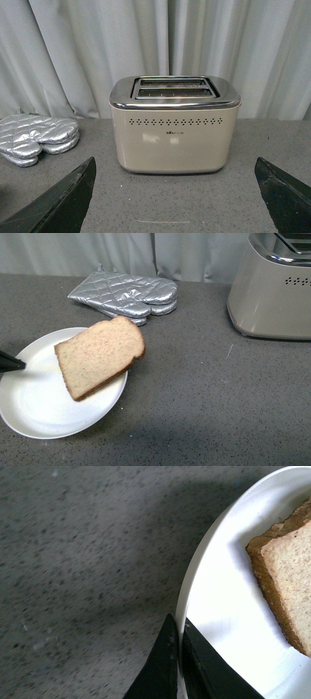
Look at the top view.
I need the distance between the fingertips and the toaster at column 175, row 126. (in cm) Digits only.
25.4
